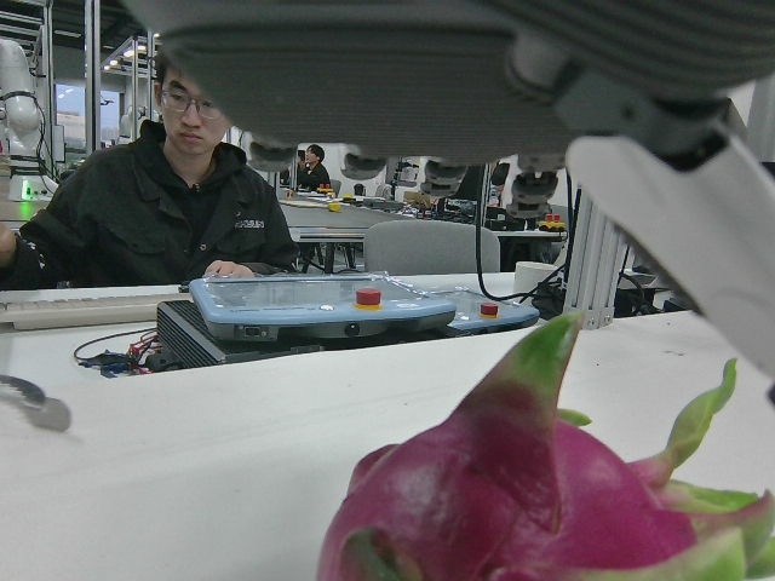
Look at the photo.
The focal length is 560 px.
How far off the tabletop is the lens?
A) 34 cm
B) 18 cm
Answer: B)
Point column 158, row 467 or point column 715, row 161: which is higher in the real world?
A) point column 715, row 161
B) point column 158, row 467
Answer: A)
